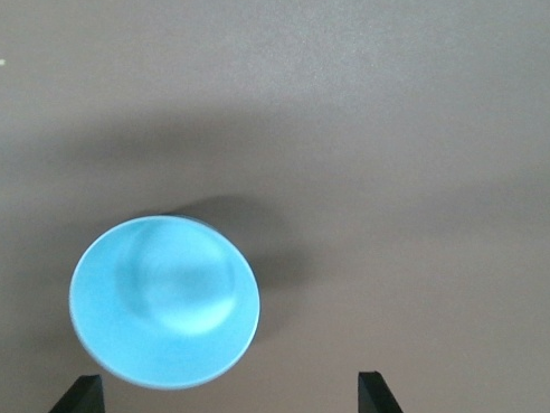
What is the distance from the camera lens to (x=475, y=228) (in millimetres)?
316

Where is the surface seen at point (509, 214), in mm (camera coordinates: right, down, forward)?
(168, 6, 314)

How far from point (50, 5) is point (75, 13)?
15mm

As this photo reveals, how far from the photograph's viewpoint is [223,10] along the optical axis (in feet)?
0.89

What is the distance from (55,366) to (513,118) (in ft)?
1.25

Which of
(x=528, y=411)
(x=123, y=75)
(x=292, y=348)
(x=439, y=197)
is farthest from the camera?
(x=528, y=411)

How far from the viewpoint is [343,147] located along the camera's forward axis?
296mm

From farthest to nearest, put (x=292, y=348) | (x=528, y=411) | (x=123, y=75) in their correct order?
1. (x=528, y=411)
2. (x=292, y=348)
3. (x=123, y=75)

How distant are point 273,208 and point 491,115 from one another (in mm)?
159

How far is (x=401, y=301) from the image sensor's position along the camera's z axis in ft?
1.07

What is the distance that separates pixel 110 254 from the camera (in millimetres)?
296

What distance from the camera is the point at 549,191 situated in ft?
1.02

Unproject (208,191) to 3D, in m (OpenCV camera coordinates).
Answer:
(-0.046, -0.010, 0.299)

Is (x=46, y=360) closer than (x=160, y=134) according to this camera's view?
No

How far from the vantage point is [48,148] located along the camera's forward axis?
285 millimetres

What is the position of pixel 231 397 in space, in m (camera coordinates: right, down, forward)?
(-0.035, 0.155, 0.342)

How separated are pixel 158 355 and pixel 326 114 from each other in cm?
20.7

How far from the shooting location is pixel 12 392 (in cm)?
33.0

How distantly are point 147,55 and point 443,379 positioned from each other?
329mm

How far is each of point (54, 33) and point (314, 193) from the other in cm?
19.6

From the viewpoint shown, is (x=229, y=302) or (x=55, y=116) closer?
(x=55, y=116)

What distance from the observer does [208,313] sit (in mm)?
319

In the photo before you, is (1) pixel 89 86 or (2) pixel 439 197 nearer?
(1) pixel 89 86
